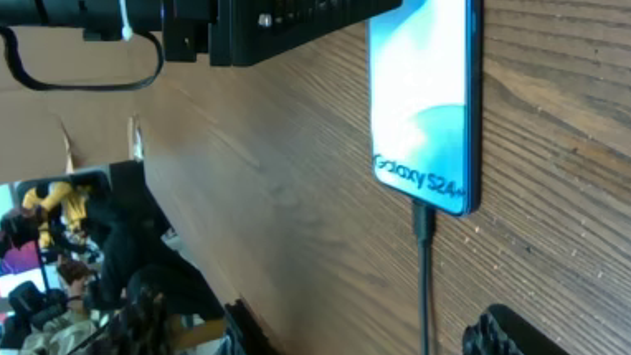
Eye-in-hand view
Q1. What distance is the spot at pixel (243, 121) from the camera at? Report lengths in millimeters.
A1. Around 496 millimeters

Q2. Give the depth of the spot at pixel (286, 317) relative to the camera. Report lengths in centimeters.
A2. Around 51 centimeters

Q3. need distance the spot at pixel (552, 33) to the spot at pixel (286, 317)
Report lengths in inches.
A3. Around 15 inches

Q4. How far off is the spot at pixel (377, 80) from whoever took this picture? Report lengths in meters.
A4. Around 0.30 meters

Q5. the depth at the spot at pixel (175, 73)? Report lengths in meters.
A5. Around 0.65 meters

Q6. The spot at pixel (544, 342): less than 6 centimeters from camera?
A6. Nope

